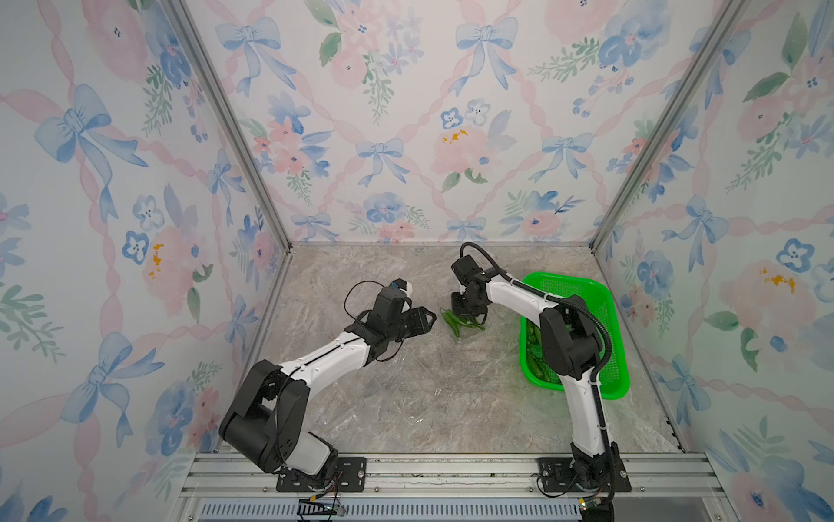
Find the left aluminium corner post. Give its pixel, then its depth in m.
(196, 35), 0.740 m
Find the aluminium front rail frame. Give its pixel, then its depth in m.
(390, 479), 0.764 m
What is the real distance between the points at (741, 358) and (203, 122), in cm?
134.9
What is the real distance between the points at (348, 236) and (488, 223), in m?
0.531
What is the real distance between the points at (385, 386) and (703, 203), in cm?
92.9
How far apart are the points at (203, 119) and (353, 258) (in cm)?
58.0
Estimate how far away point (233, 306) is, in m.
0.934
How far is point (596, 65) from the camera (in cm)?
80.8
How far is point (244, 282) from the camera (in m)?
1.010
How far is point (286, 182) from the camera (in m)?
1.056
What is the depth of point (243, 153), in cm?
94.4
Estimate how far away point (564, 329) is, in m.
0.581
